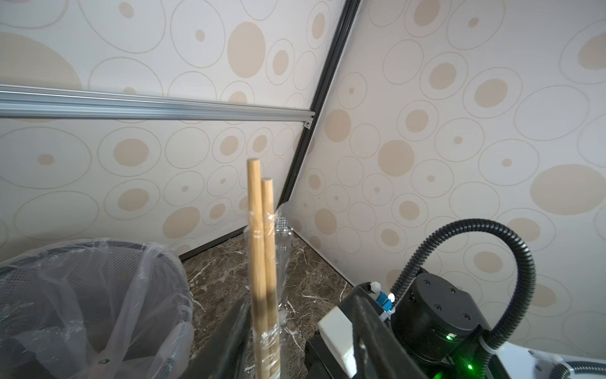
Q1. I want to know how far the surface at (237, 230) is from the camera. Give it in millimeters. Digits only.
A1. 806

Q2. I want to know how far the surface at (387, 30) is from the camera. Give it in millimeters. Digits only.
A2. 600

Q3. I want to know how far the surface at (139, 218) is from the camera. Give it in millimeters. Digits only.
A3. 507

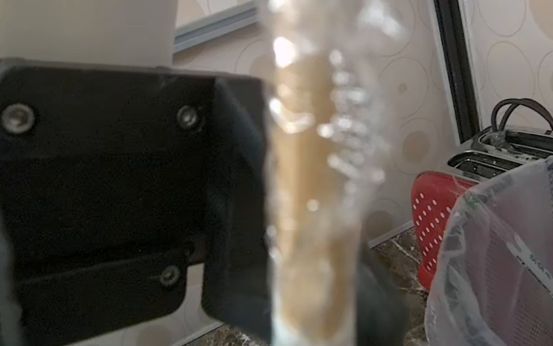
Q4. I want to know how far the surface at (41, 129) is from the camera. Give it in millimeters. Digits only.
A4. 104

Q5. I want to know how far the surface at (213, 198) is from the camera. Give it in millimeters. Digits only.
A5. 133

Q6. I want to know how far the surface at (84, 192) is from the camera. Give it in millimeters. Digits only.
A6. 116

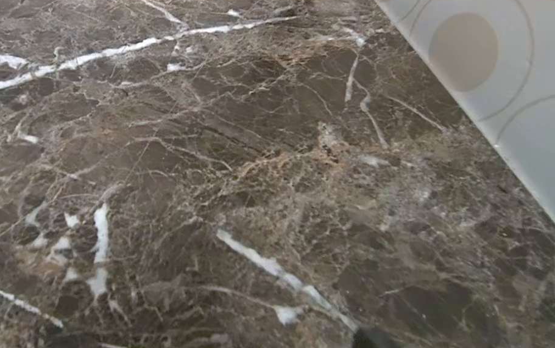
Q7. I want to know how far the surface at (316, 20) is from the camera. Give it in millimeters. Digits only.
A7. 306

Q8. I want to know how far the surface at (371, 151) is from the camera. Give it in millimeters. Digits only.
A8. 253

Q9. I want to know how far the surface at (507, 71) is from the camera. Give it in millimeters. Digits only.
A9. 352

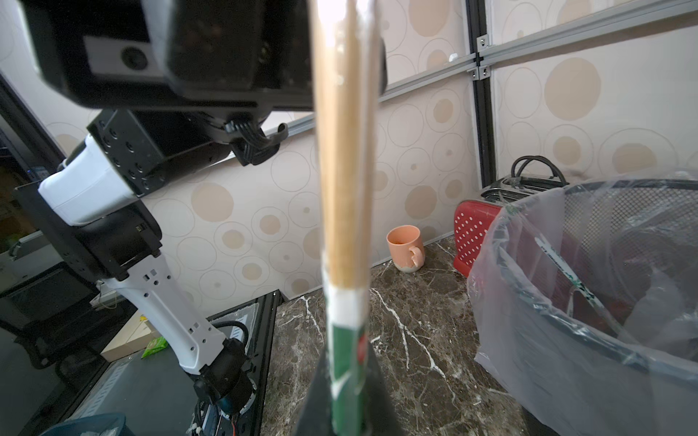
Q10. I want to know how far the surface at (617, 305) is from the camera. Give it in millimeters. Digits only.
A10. 313

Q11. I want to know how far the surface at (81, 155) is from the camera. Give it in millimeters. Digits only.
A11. 190

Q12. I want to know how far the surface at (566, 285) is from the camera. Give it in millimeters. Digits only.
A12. 271

